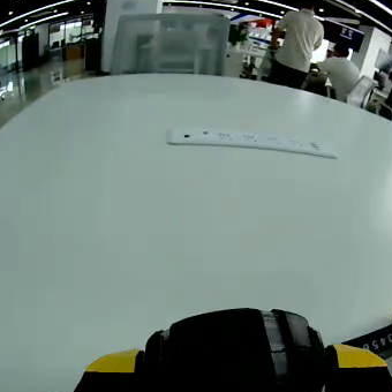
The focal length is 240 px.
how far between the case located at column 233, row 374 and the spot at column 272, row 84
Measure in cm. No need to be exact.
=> Looks like 92 cm.
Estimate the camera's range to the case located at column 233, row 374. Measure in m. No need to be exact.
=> That's 0.06 m.
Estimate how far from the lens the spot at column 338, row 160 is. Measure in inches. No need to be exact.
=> I'd estimate 15 in.
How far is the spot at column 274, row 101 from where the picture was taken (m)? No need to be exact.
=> Maybe 0.61 m.
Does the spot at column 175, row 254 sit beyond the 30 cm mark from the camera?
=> No
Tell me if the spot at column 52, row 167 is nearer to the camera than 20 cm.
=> No
